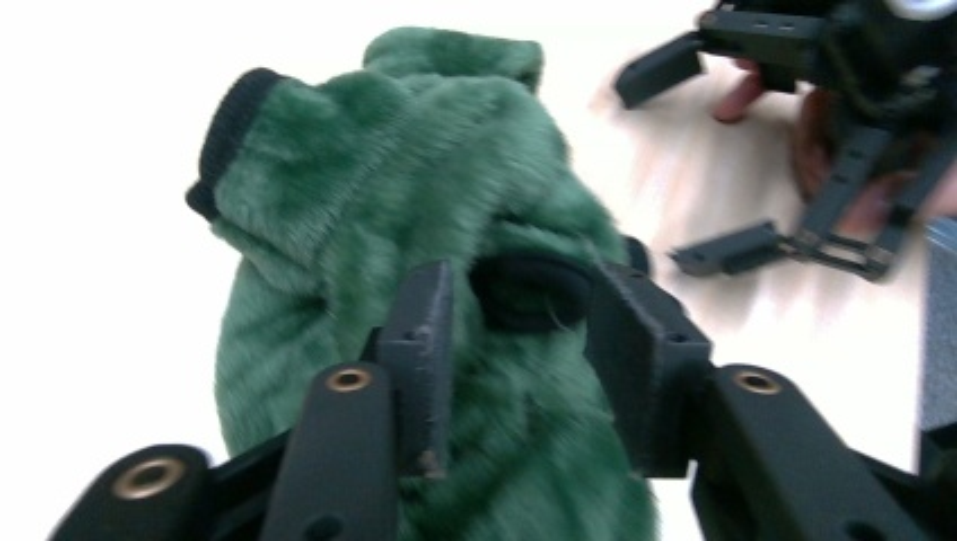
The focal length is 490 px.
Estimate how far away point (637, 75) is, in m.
0.228
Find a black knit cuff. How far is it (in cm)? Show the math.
Location: (238, 111)
Opposite edges: (194, 210), (262, 68)
Apparent size = √((262 - 194)² + (210 - 68)²) = 157 px
True size ≈ 4.9 cm
Distance = focal length × true size / apparent size = 490 × 4.9 / 157 = 15.3 cm
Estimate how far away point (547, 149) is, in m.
0.140
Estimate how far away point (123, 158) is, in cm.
19.5
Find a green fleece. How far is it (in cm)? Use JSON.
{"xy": [380, 172], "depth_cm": 14.1}
